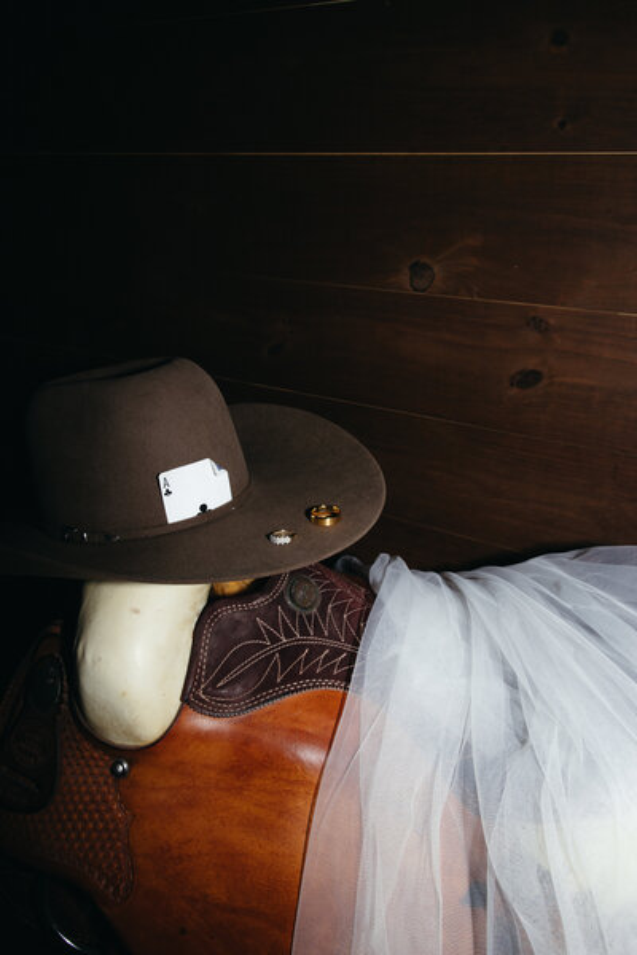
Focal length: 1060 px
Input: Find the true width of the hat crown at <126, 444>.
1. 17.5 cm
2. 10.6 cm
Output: 1
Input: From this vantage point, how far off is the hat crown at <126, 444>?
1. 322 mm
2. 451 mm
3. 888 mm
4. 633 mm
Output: 3
